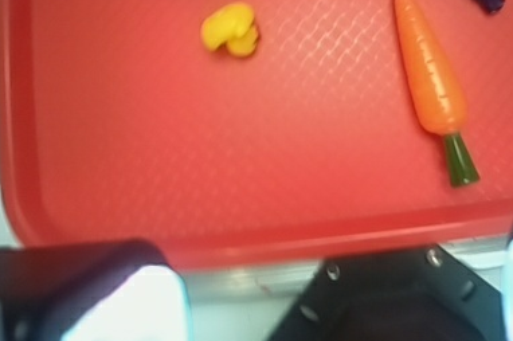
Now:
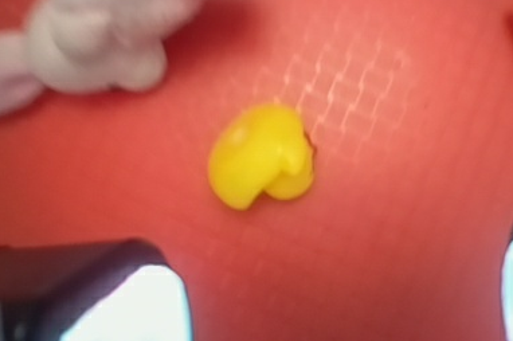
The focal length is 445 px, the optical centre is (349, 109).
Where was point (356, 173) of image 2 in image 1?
[279, 54]
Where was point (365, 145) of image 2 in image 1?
[289, 41]
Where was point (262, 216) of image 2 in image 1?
[225, 62]
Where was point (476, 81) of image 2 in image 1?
[362, 24]
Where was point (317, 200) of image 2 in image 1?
[255, 62]
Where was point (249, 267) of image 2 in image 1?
[211, 85]
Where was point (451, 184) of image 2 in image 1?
[329, 75]
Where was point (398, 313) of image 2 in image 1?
[279, 132]
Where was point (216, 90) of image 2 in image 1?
out of view
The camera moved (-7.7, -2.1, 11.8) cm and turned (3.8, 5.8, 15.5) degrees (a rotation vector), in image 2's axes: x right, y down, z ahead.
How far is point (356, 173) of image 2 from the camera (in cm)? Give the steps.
Same point in image 1: (279, 54)
Lens distortion: small
With the camera's turn undone = (279, 54) rotated by (-3.8, -5.8, -15.5) degrees = (224, 110)
Shift in x = 224 - 356 = -132 px
Pixels from centre = 224 - 349 = -125 px
Depth = (focal length * move right - pixels from centre * move ahead) / shift = (445 * (-7.7) - (-125) * 11.8) / (-132) = (-3426.5 - (-1475)) / (-132) = -1951.5 / (-132) = 14.8 cm
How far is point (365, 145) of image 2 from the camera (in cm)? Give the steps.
Same point in image 1: (289, 41)
Lens distortion: small
With the camera's turn undone = (289, 41) rotated by (-3.8, -5.8, -15.5) degrees = (231, 94)
Shift in x = 231 - 365 = -134 px
Pixels from centre = 231 - 349 = -118 px
Depth = (focal length * move right - pixels from centre * move ahead) / shift = (445 * (-7.7) - (-118) * 11.8) / (-134) = (-3426.5 - (-1392.4)) / (-134) = -2034.1 / (-134) = 15.2 cm
